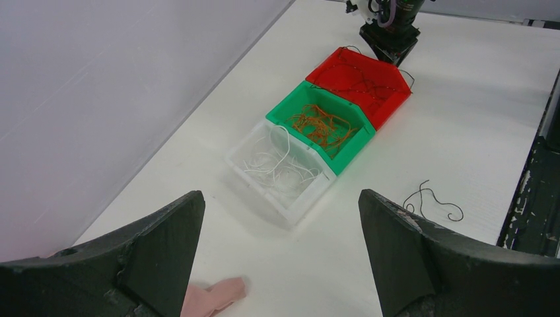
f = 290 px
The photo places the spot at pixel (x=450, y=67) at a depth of 0.622 m.
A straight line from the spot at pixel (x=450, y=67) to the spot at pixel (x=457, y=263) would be 0.685 m long.
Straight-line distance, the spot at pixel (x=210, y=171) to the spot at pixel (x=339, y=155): 0.290 m.
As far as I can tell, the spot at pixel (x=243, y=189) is 0.590 m from the camera.
